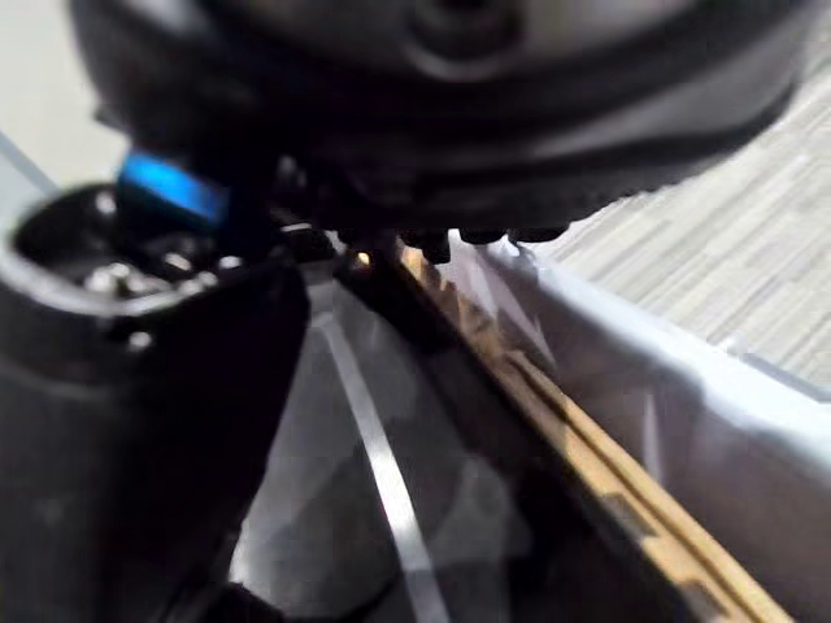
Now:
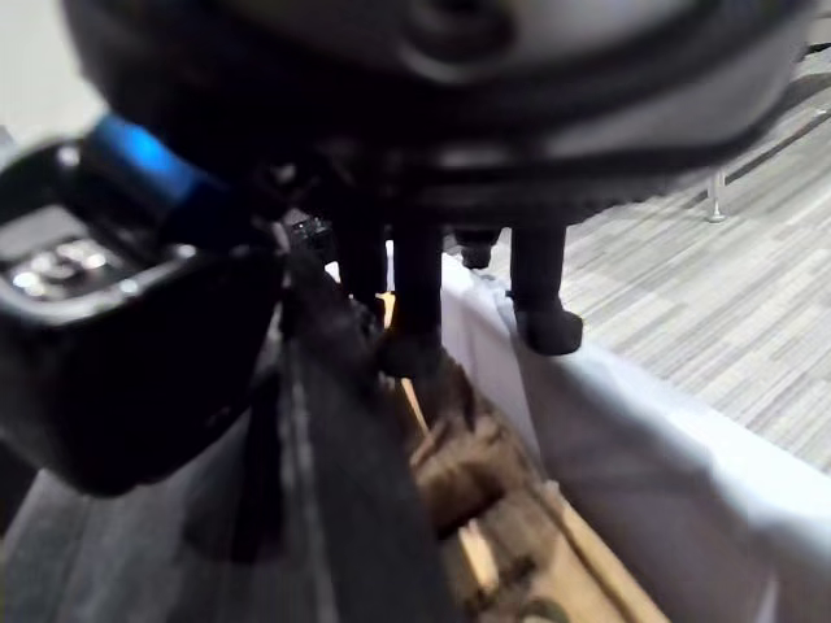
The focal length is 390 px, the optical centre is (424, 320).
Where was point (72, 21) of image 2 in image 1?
on the gripper
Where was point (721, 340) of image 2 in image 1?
[700, 252]
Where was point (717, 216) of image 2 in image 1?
hidden
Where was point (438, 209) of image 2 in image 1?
on the gripper
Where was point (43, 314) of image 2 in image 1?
moved
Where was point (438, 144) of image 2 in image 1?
on the gripper
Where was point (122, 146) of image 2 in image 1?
moved
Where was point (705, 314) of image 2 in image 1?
[687, 229]
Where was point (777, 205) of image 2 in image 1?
hidden
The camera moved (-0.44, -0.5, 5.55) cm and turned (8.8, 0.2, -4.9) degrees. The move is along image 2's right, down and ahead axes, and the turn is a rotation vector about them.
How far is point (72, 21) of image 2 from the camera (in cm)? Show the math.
In image 1: it moves with the camera, so can't triangulate
Depth by eye: about 4.2 cm
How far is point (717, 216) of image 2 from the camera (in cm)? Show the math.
In image 1: hidden, so can't triangulate
Depth by eye: about 103.5 cm
